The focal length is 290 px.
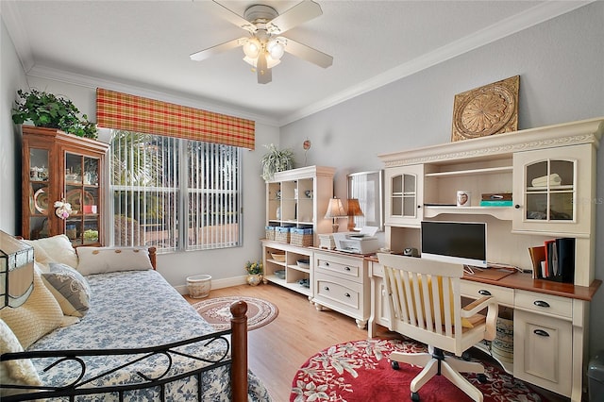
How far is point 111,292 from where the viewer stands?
221cm

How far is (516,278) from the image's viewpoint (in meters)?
2.09

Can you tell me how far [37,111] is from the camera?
2.58 metres

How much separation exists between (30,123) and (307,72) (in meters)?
2.83

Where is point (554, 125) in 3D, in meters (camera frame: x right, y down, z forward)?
(1.72, -0.52, 1.98)

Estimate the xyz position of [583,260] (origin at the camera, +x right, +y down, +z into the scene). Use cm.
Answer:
(181, 39, 187)

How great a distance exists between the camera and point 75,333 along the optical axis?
1.48 meters

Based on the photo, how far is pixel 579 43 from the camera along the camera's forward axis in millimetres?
2068

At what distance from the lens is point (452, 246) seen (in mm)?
2514

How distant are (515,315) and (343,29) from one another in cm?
251

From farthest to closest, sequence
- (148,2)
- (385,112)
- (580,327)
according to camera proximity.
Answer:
(385,112) > (148,2) > (580,327)

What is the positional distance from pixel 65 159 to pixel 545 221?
4047 millimetres

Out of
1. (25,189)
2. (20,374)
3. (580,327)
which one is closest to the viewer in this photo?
(20,374)

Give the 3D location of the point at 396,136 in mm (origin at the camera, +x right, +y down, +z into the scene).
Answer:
(1058, -721, 3236)

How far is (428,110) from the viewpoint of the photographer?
294 centimetres

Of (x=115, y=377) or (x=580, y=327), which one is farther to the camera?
(x=580, y=327)

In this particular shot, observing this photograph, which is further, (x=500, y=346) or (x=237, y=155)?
(x=237, y=155)

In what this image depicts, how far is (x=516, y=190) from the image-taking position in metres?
2.13

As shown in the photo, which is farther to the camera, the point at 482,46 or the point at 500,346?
the point at 482,46

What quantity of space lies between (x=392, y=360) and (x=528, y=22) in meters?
2.83

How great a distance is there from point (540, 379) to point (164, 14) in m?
3.67

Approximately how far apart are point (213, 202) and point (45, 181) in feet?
6.64

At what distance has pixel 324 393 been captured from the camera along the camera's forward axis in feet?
6.44
